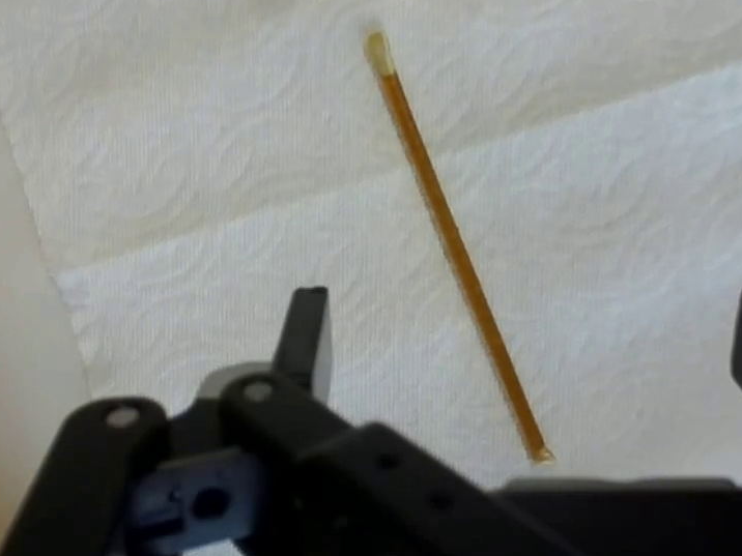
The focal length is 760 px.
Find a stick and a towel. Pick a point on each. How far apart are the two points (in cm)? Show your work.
Stick: pixel (460, 247), depth ≈ 26.7 cm
Towel: pixel (192, 151), depth ≈ 27.9 cm
Difference across the image ≈ 10.3 cm
Depth difference = 27.9 - 26.7 = 1.2 cm
Distance = √(difference across the image² + depth difference²) = √(10.3² + 1.2²) = 10.4 cm
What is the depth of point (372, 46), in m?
0.267
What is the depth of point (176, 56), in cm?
27.7
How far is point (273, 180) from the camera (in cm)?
27.6
